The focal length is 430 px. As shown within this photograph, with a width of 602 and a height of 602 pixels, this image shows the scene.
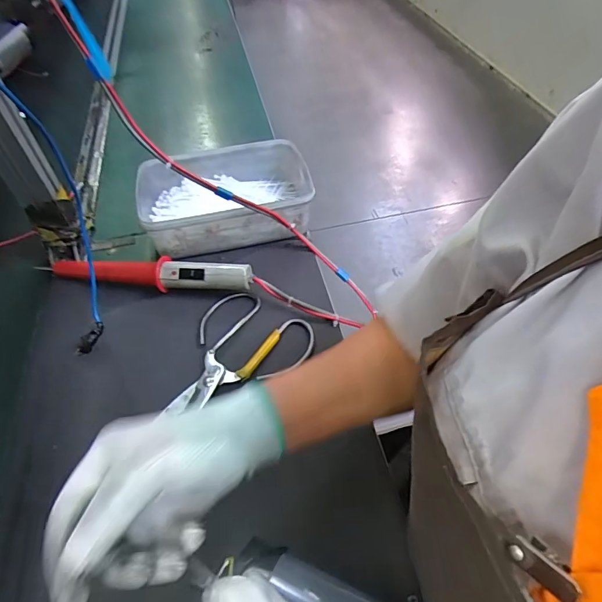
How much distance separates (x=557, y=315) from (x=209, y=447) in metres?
0.210

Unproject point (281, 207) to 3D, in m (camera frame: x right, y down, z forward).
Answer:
(-0.024, -0.115, 0.529)

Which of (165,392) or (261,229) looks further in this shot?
(261,229)

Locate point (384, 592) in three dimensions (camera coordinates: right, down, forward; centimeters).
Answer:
(6.5, 22.4, 32.9)

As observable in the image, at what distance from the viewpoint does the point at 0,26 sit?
1.135 meters

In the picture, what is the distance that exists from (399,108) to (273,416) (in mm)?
2475

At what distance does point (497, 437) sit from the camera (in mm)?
194

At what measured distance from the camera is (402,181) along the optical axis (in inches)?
79.45

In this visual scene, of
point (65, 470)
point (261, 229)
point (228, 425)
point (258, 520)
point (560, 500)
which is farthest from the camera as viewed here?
point (261, 229)

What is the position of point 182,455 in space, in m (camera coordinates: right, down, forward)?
(-0.073, 0.095, 0.262)

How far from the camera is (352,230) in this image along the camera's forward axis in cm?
168.8

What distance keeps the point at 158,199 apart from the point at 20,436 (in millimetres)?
359

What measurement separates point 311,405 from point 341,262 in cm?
130.3

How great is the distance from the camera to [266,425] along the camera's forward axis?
0.295 m

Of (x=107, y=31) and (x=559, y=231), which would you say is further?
(x=107, y=31)

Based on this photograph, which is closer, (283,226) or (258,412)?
(258,412)

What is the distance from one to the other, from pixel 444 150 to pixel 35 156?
1.923m

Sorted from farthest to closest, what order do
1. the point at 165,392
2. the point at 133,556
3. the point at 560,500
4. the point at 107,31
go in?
the point at 107,31 → the point at 165,392 → the point at 133,556 → the point at 560,500

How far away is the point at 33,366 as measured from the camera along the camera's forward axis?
470 mm

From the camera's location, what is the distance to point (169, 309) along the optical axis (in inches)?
20.27

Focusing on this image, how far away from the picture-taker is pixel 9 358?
0.475 meters

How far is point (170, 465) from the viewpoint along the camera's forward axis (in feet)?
0.850

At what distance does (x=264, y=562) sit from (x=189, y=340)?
255 mm
